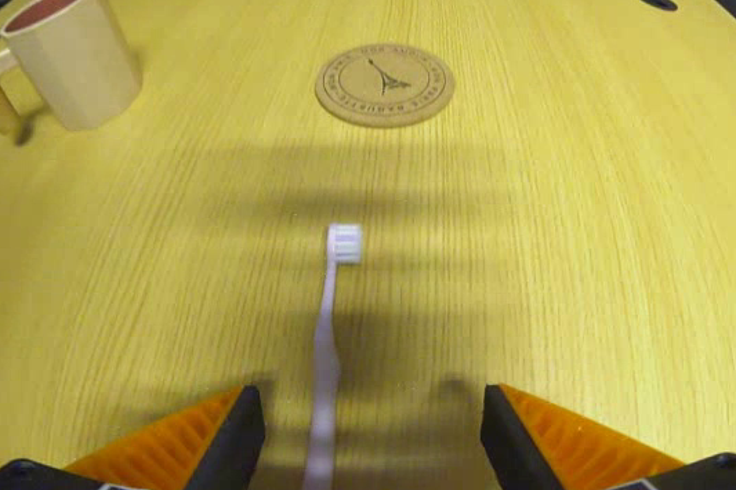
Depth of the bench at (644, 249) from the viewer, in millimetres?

I'd estimate 201 mm.

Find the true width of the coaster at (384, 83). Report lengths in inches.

Best guess: 3.6 in.

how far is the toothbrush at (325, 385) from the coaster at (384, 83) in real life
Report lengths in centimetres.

It's about 21.1 cm.

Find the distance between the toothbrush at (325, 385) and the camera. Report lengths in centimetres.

About 17.5 cm.

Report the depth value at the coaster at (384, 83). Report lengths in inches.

Looks like 11.1 in.

